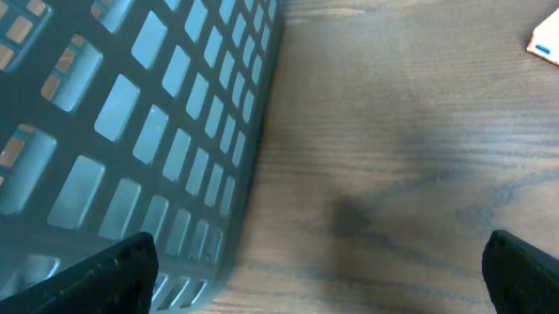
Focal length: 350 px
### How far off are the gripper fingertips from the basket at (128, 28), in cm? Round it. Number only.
11

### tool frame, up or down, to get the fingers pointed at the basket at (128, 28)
up

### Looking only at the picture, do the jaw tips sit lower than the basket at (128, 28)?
yes

